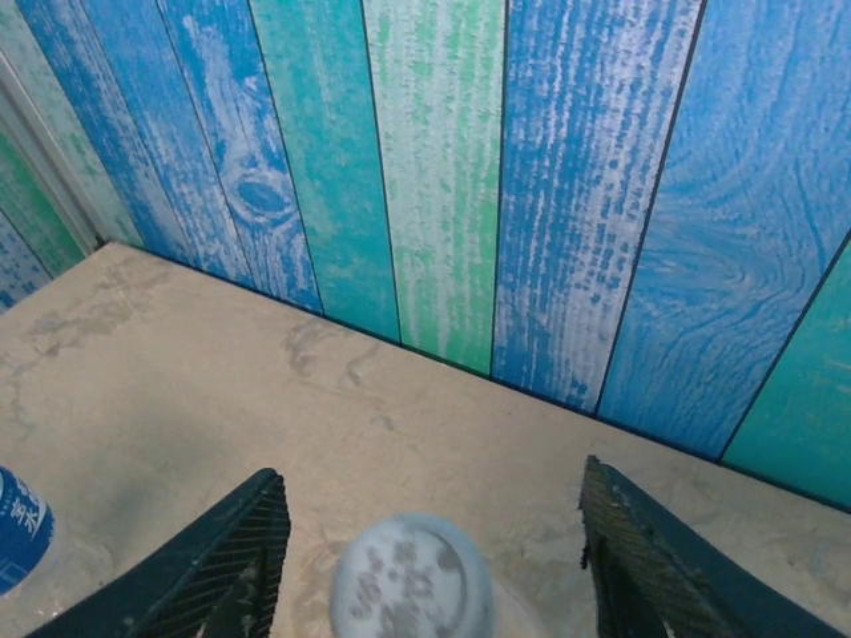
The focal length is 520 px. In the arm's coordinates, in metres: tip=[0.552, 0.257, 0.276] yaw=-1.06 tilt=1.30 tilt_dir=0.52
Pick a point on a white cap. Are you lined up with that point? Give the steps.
White cap: at (412, 580)
Where the gripper would land, going straight down: (436, 511)
Offset right in the image ≈ -0.004 m
Offset up in the image ≈ -0.014 m
Image right, in the arm's axes = (cos(yaw), sin(yaw)) = (cos(-1.06), sin(-1.06)) = (0.489, -0.872)
Image up, in the arm's axes = (-sin(yaw), cos(yaw)) = (0.872, 0.489)
Move = offset right × image right + offset up × image up = -0.004 × (0.489, -0.872) + (-0.014) × (0.872, 0.489) = (-0.014, -0.003) m
Goal = tip + move = (0.552, 0.257) + (-0.014, -0.003) = (0.538, 0.254) m
Length of the move = √((-0.014)² + (-0.003)²) = 0.014 m
Lined up (within 0.02 m)? 0.014 < 0.02, so yes
